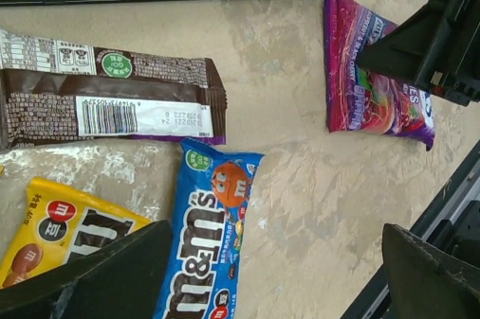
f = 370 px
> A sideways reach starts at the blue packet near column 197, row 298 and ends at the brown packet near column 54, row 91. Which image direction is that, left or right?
Left.
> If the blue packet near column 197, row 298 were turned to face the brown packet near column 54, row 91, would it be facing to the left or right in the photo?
Left.
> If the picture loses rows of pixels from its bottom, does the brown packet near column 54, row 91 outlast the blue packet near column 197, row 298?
Yes.
